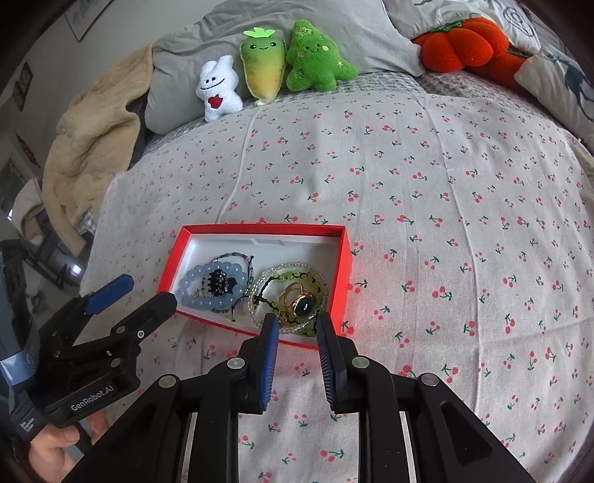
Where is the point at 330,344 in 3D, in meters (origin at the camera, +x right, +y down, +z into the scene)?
(0.013, 0.033, 0.086)

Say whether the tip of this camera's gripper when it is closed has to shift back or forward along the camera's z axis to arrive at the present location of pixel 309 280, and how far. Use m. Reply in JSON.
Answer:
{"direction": "forward", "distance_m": 0.050}

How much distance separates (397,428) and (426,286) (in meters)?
0.162

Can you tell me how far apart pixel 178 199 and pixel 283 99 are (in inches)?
13.19

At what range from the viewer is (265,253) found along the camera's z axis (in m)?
0.205

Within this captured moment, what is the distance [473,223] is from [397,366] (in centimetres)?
16.8

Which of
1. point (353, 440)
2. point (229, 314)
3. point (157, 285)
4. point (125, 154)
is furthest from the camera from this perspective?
point (125, 154)

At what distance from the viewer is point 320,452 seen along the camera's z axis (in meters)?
0.136

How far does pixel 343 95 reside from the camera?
0.317 m

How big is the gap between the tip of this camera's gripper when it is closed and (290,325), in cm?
3.1

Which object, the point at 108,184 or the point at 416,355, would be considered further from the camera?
the point at 108,184

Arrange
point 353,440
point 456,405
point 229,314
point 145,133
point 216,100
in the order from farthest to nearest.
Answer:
point 145,133 → point 216,100 → point 229,314 → point 353,440 → point 456,405

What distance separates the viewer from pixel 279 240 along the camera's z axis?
0.199 m

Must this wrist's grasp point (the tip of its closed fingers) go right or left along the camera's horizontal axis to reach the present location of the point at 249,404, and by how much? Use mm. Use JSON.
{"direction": "left", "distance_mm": 17}

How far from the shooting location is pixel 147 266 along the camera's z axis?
303mm

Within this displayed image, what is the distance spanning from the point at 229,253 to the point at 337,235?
0.106m

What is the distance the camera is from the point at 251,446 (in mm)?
152

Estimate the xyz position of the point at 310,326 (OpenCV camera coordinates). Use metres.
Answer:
(0.008, 0.046, 0.156)

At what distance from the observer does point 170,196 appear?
373mm

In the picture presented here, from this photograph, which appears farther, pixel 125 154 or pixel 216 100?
pixel 125 154

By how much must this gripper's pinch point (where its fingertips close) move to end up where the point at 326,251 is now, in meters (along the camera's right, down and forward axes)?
(0.021, -0.045, 0.052)

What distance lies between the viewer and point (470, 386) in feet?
0.404

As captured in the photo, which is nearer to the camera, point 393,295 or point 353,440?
point 353,440

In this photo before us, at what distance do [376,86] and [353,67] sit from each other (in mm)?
76

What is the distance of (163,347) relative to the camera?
0.223m

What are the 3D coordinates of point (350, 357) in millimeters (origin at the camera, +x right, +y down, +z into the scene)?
(20, 36, 79)

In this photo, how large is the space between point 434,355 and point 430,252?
9.3cm
